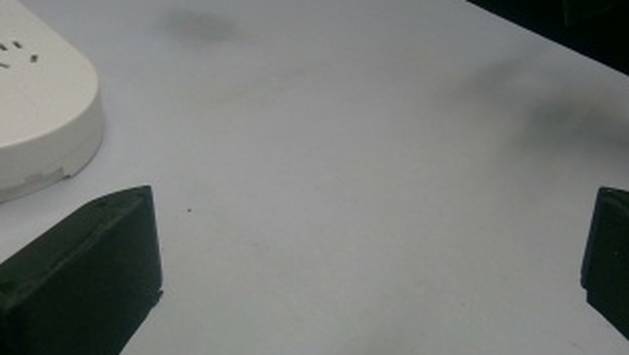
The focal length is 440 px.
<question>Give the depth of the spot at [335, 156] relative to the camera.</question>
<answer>About 25.5 cm.</answer>
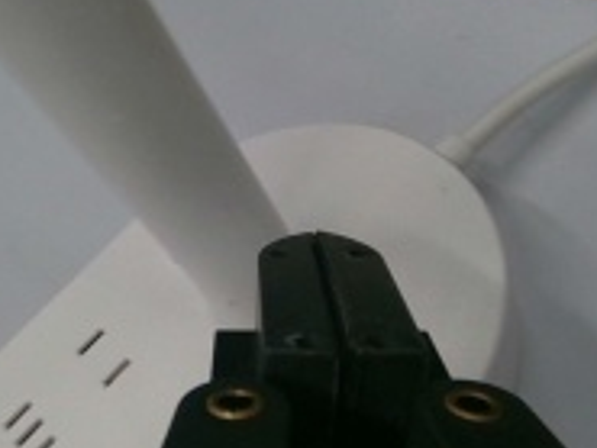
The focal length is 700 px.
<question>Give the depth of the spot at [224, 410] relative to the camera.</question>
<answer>About 6.7 cm.</answer>
